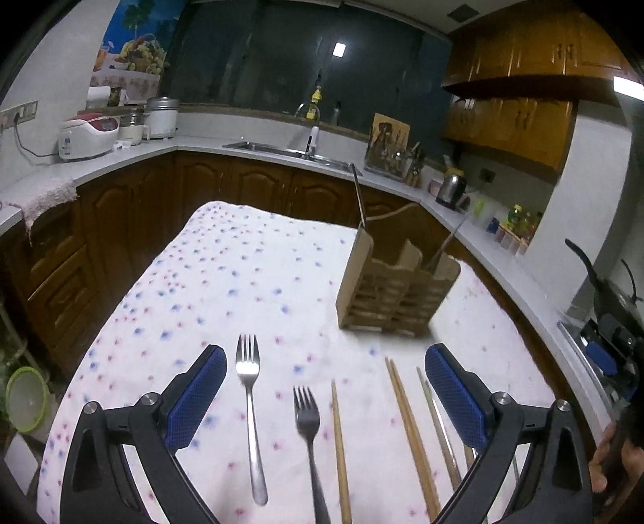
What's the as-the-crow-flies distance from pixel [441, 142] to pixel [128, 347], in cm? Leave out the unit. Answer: 227.3
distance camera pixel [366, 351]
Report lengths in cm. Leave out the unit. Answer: 32.6
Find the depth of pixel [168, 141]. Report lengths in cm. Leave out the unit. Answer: 111.6
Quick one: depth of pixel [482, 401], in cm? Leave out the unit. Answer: 6.1
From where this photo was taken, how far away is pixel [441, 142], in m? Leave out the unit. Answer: 1.710
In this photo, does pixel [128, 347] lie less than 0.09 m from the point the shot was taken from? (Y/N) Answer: N
